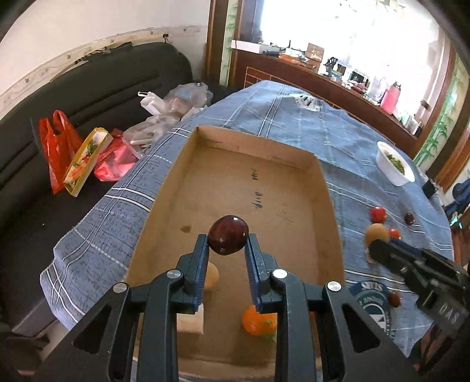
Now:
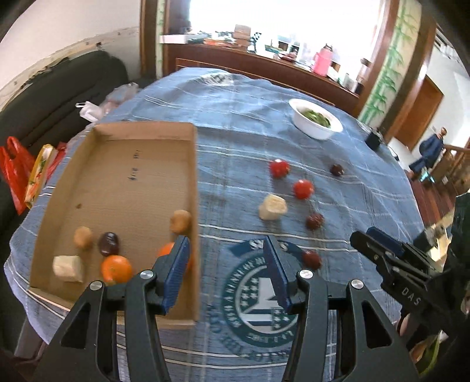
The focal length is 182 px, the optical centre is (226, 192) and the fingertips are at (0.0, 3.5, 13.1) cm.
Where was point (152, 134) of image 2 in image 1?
[266, 153]
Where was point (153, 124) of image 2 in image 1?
[268, 142]
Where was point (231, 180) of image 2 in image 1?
[346, 221]
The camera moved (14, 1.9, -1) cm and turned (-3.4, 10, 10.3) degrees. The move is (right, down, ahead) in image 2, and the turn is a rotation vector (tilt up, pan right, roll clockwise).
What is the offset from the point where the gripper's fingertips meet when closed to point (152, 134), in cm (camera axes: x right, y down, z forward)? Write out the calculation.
Match in image 1: (266, 153)
Lens distortion: too large to triangulate
Depth ≈ 30.1 cm
Right of the camera ≈ -13.5 cm
Down from the camera ≈ -10.7 cm
From the fingertips = (right, down, depth) - fingertips = (-13.5, -10.7, 30.1) - (0.0, 3.5, 13.1) = (-13.5, -14.2, 17.0) cm
If I closed now, would that point be between the fingertips? no
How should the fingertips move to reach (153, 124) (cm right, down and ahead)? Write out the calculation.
Match in image 1: (268, 142)
Lens distortion: too large to triangulate
Depth ≈ 29.0 cm
Right of the camera ≈ -12.9 cm
Down from the camera ≈ -12.1 cm
From the fingertips = (right, down, depth) - fingertips = (-12.9, -12.1, 29.0) - (0.0, 3.5, 13.1) = (-12.9, -15.6, 15.9) cm
If I closed now, would that point be between the fingertips? no
